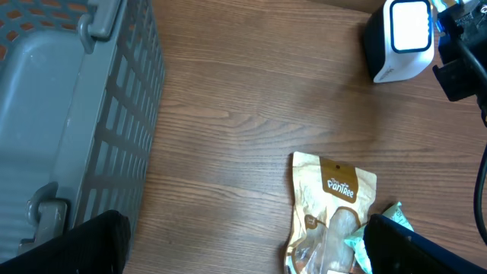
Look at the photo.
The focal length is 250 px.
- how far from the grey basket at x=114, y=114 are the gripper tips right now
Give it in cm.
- 15.8 cm in a straight line.
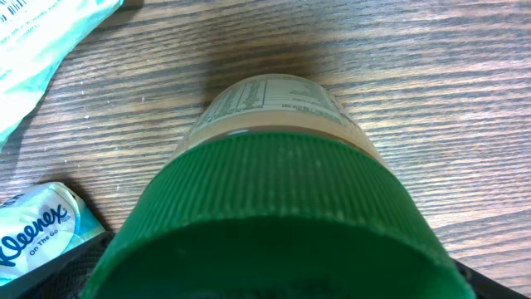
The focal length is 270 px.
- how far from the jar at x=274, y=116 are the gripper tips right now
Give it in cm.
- 5.5 cm in a straight line.
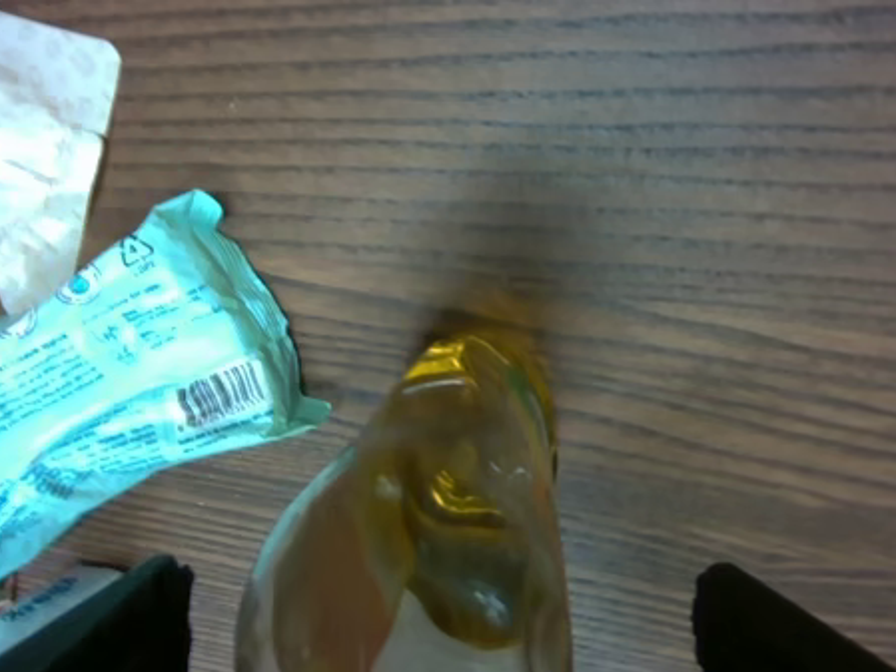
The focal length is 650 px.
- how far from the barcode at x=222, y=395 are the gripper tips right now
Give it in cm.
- 11.7 cm in a straight line.
